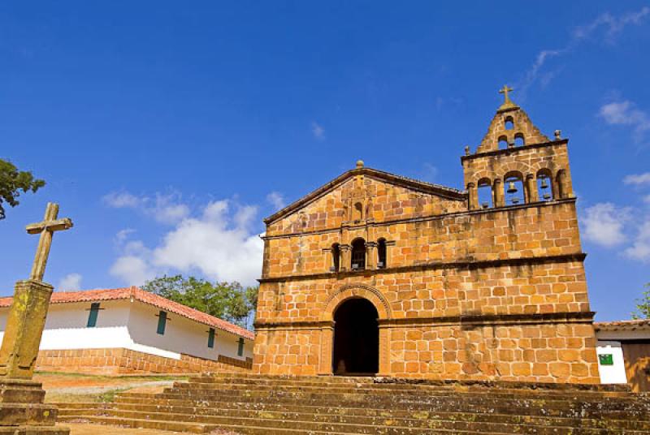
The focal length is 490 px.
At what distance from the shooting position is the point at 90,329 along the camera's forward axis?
2245cm

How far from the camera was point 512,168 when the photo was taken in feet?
55.8

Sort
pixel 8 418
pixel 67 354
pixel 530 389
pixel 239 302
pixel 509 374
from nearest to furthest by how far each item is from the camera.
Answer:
pixel 8 418 → pixel 530 389 → pixel 509 374 → pixel 67 354 → pixel 239 302

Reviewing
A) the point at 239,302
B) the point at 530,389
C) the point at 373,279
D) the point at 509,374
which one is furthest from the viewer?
the point at 239,302

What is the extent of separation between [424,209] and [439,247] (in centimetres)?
159

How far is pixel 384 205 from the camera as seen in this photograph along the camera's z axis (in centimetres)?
1845

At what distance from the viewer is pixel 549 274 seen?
1525 centimetres

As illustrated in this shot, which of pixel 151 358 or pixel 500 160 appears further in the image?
pixel 151 358

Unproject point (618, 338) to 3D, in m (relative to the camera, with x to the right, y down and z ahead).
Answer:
(12.05, 4.95, 20.08)

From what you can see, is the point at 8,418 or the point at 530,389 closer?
the point at 8,418

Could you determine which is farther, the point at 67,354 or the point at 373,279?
the point at 67,354

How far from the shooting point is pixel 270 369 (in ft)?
58.7

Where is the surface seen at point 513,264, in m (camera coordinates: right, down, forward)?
(6.06, 1.53, 15.78)

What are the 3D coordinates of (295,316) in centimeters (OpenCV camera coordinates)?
(-110, 370, 1822)

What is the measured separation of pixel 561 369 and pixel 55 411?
13.0m

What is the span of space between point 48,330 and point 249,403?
15978mm

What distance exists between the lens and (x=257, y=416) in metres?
11.3

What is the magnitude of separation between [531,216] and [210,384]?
11376 millimetres

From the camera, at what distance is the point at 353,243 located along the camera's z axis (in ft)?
61.2

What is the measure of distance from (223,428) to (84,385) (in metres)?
8.90

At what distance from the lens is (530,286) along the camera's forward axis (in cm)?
1538

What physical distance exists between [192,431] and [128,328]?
1265 cm

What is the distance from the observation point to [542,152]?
55.1 ft
